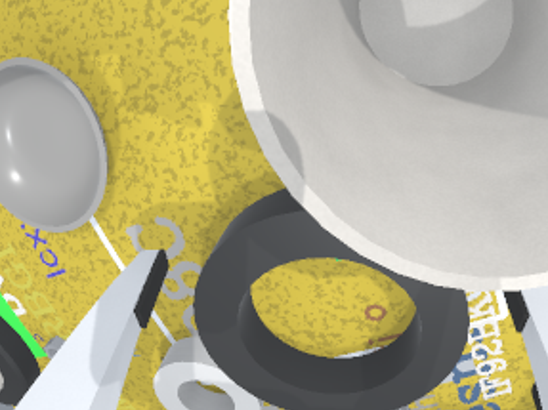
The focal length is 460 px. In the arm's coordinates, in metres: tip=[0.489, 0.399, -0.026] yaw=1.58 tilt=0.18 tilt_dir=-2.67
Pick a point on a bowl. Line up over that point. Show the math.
Bowl: pixel (39, 143)
Going straight down, the gripper lands at: (345, 174)
Error right in the image ≈ -0.138 m
Error up in the image ≈ 0.012 m
Image right, in the arm's axes = (cos(yaw), sin(yaw)) = (cos(1.58), sin(1.58)) = (-0.009, 1.000)
Image up, in the arm's axes = (-sin(yaw), cos(yaw)) = (-1.000, -0.009)
Move = error right · image right + error up · image up = -0.138 · (-0.009, 1.000) + 0.012 · (-1.000, -0.009) = (-0.011, -0.138) m
New position = tip + move = (0.489, 0.399) + (-0.011, -0.138) = (0.478, 0.261) m
Length of the move = √((-0.011)² + (-0.138)²) = 0.138 m
Lined up already (within 0.02 m)? 0.138 ≥ 0.02, so no
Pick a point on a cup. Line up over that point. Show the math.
Cup: pixel (487, 25)
Going straight down, the gripper lands at: (345, 174)
Error right in the image ≈ 0.049 m
Error up in the image ≈ 0.060 m
Image right, in the arm's axes = (cos(yaw), sin(yaw)) = (cos(1.58), sin(1.58)) = (-0.009, 1.000)
Image up, in the arm's axes = (-sin(yaw), cos(yaw)) = (-1.000, -0.009)
Move = error right · image right + error up · image up = 0.049 · (-0.009, 1.000) + 0.060 · (-1.000, -0.009) = (-0.060, 0.048) m
New position = tip + move = (0.489, 0.399) + (-0.060, 0.048) = (0.429, 0.447) m
Length of the move = √((-0.060)² + 0.048²) = 0.077 m
Lined up already (within 0.02 m)? 0.077 ≥ 0.02, so no
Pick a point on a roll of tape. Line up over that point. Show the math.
Roll of tape: pixel (296, 369)
Going straight down, the gripper lands at: (345, 174)
Error right in the image ≈ -0.020 m
Error up in the image ≈ -0.095 m
Image right, in the arm's axes = (cos(yaw), sin(yaw)) = (cos(1.58), sin(1.58)) = (-0.009, 1.000)
Image up, in the arm's axes = (-sin(yaw), cos(yaw)) = (-1.000, -0.009)
Move = error right · image right + error up · image up = -0.020 · (-0.009, 1.000) + (-0.095) · (-1.000, -0.009) = (0.095, -0.019) m
New position = tip + move = (0.489, 0.399) + (0.095, -0.019) = (0.584, 0.380) m
Length of the move = √(0.095² + (-0.019)²) = 0.097 m
Lined up already (within 0.02 m)? 0.097 ≥ 0.02, so no
